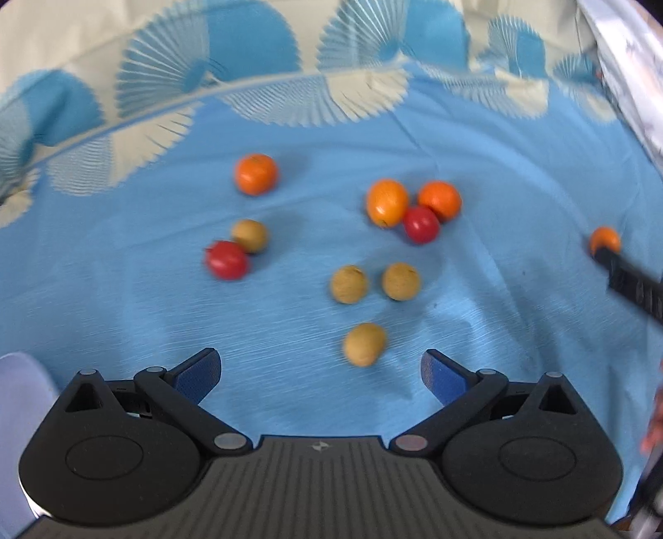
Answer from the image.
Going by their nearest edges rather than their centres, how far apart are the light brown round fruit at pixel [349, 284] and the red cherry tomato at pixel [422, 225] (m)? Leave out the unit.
0.055
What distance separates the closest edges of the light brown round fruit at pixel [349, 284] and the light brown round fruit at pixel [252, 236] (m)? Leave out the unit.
0.058
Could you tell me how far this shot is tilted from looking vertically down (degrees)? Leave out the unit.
30
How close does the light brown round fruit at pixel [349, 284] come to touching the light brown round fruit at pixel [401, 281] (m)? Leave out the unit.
0.011
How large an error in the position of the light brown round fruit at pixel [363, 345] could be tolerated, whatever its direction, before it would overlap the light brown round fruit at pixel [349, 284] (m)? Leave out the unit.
0.020
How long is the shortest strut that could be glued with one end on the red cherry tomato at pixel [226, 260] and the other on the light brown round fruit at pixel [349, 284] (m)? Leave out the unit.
0.061
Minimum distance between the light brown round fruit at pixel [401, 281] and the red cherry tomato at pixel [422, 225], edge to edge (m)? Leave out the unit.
0.032
